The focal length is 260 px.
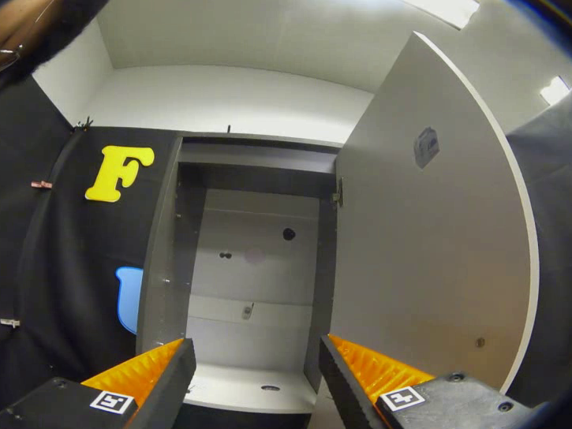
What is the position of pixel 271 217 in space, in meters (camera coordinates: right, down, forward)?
(-0.044, 0.009, 0.748)

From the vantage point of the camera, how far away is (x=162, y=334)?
432mm

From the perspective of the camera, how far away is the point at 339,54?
4.712 feet

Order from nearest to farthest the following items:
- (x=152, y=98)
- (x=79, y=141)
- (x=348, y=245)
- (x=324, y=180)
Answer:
(x=348, y=245), (x=324, y=180), (x=79, y=141), (x=152, y=98)

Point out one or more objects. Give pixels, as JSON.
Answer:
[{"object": "open door", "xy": [426, 251]}]

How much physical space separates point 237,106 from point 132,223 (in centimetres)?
87.1

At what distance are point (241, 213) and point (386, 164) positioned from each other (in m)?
0.491

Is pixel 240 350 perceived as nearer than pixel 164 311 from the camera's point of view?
No

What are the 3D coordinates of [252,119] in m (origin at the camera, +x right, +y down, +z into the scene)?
(-0.163, -0.561, 1.221)

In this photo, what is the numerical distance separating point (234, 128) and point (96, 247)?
2.852 feet

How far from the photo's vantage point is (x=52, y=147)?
2.372ft

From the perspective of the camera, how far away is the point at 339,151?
538 millimetres

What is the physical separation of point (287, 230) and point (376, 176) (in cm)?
41.7

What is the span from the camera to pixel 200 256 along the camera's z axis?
0.686m

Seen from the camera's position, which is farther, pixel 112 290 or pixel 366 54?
pixel 366 54

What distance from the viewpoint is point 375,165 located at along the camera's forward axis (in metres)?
0.373

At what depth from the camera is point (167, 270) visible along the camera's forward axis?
0.480m

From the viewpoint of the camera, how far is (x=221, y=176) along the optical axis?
0.595 meters
